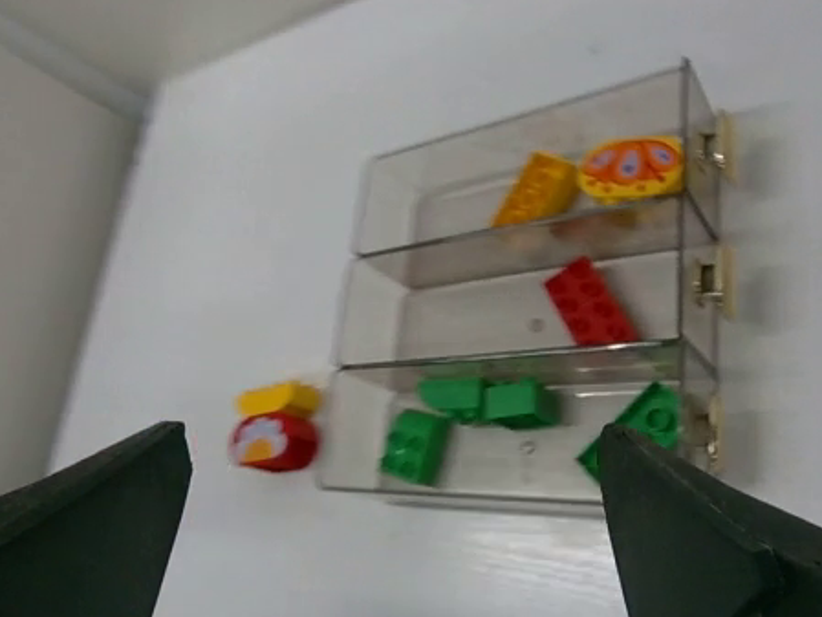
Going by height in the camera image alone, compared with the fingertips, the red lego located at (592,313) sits higher.
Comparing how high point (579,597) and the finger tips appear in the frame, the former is lower.
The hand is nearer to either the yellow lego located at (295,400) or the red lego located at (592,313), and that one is the red lego.
